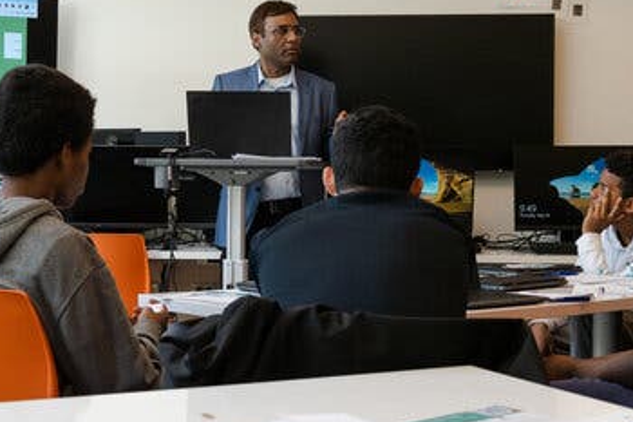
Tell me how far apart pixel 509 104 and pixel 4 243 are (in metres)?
3.92

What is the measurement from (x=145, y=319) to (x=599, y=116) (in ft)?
12.5

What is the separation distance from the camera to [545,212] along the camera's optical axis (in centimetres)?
494

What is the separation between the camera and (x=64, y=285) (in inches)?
76.6

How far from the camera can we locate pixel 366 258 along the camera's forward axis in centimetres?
211

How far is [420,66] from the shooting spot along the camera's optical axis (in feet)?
18.0

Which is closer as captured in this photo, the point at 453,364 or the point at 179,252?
the point at 453,364

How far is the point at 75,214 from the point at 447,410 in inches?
139

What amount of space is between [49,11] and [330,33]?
145cm

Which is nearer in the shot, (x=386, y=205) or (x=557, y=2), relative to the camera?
(x=386, y=205)

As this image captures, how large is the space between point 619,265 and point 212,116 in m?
1.51

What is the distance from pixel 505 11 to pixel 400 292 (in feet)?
12.3

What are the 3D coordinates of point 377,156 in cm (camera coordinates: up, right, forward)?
(12, 13, 230)

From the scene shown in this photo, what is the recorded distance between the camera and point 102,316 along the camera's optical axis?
1973 mm

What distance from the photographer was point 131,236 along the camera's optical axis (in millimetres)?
3611

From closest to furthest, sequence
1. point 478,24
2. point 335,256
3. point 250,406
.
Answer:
point 250,406 < point 335,256 < point 478,24

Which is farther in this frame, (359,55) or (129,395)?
(359,55)

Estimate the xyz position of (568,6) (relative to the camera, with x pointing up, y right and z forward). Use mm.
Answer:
(1054, 1298, 5557)

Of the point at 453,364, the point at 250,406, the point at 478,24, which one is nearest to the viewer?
the point at 250,406

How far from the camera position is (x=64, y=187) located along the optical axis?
228 centimetres

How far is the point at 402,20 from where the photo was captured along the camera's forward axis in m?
5.47

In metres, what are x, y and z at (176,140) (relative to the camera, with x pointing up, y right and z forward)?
(0.31, -0.61, 4.60)

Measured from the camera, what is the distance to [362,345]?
1.57 meters
